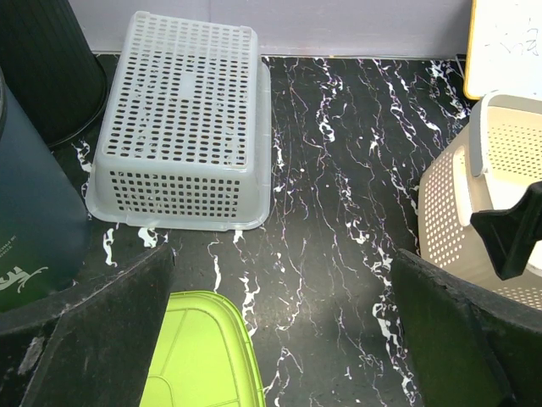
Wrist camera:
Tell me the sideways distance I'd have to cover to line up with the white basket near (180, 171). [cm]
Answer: Close to 13.0 cm left.
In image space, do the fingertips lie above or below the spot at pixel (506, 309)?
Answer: The fingertips appear above the spot at pixel (506, 309) in the image.
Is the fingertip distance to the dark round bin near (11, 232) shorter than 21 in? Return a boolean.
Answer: True
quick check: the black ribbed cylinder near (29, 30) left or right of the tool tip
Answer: left
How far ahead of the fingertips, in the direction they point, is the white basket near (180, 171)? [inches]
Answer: Looks like 9.6 in.
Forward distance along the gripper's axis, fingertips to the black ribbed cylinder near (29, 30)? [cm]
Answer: Looks like 33.3 cm.
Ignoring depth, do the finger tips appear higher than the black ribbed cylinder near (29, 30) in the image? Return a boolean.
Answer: False.
